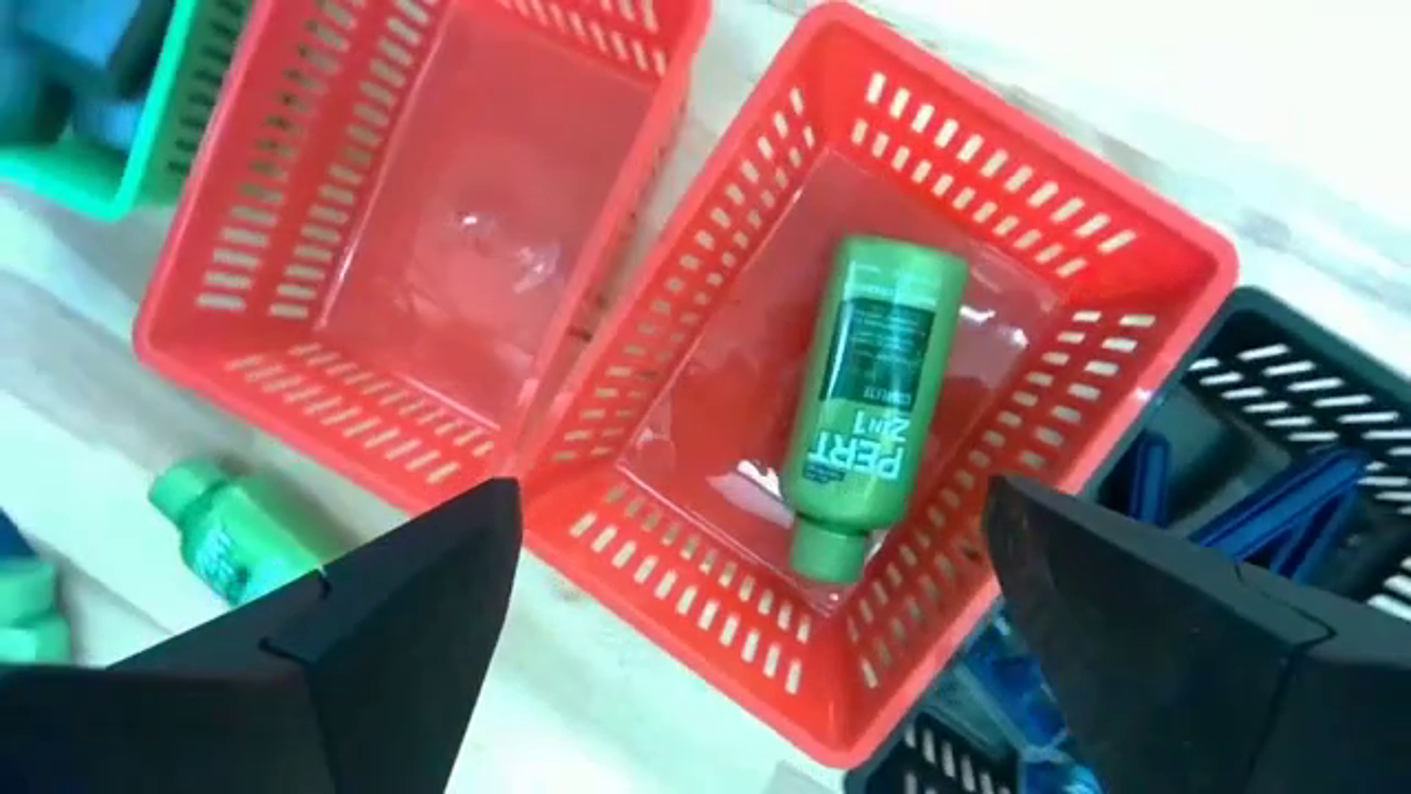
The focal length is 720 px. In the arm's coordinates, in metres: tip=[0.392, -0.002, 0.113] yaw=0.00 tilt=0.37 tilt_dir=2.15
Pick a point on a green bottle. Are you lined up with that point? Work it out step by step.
Green bottle: pixel (867, 409)
Going straight down, the gripper lands at: (810, 444)
Offset right in the picture ≈ 0.016 m
Offset up in the picture ≈ 0.010 m
Picture right, in the arm's axes = (cos(yaw), sin(yaw)) = (cos(0.00), sin(0.00)) = (1.000, 0.000)
Picture up, in the arm's axes = (-sin(yaw), cos(yaw)) = (0.000, 1.000)
Move = offset right * picture right + offset up * picture up = 0.016 * (1.000, 0.000) + 0.010 * (0.000, 1.000) = (0.016, 0.010) m
Goal = tip + move = (0.392, -0.002) + (0.016, 0.010) = (0.408, 0.008) m
Distance to move = sqrt(0.016^2 + 0.010^2) = 0.019 m
Lined up (within 0.02 m)? 0.019 < 0.02, so yes
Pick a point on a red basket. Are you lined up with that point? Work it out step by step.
Red basket: pixel (1147, 263)
Going straight down, the gripper lands at: (810, 444)
Offset right in the picture ≈ 0.082 m
Offset up in the picture ≈ 0.047 m
Picture right, in the arm's axes = (cos(yaw), sin(yaw)) = (cos(0.00), sin(0.00)) = (1.000, 0.000)
Picture up, in the arm's axes = (-sin(yaw), cos(yaw)) = (0.000, 1.000)
Move = offset right * picture right + offset up * picture up = 0.082 * (1.000, 0.000) + 0.047 * (0.000, 1.000) = (0.082, 0.047) m
Goal = tip + move = (0.392, -0.002) + (0.082, 0.047) = (0.474, 0.045) m
Distance to move = sqrt(0.082^2 + 0.047^2) = 0.095 m
Lined up (within 0.02 m)? 0.095 >= 0.02, so no
